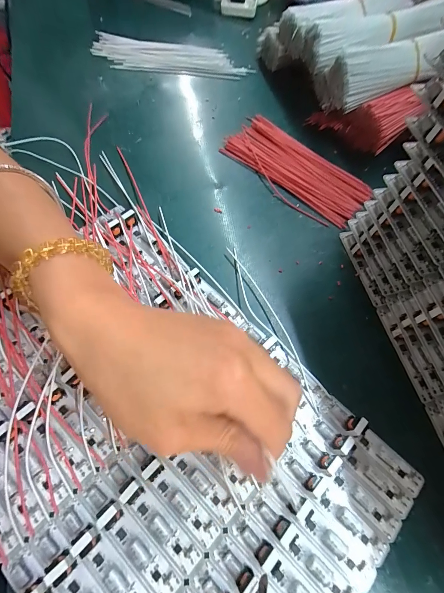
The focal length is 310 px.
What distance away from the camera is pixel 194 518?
0.176 meters

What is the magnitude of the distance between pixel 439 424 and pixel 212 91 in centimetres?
37.5

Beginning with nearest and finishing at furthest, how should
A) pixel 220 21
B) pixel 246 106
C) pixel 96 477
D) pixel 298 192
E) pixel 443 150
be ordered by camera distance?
pixel 443 150 → pixel 96 477 → pixel 298 192 → pixel 246 106 → pixel 220 21

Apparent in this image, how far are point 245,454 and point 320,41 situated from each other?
33.3cm

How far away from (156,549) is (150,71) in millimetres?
441

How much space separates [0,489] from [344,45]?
413 mm

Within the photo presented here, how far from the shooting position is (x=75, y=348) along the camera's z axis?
14.3 centimetres

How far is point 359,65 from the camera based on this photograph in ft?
0.866

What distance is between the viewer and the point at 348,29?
0.274m

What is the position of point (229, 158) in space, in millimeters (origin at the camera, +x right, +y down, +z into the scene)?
(7, -137, 307)

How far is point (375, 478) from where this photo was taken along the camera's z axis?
0.615ft

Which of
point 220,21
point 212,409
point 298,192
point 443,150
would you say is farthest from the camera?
point 220,21

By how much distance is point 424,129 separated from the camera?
0.538ft

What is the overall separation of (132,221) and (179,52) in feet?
0.840

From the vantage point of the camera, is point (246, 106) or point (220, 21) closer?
point (246, 106)

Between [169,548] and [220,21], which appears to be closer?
[169,548]

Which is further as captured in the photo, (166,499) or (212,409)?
(166,499)

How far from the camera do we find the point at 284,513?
181 mm

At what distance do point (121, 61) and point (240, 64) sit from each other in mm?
139

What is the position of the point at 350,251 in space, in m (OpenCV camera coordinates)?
(0.110, -0.039, 0.264)

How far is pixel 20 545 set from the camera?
0.165 m

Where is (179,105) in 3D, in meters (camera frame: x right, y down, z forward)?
(-0.045, -0.202, 0.327)

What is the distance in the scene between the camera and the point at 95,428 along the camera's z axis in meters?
0.192
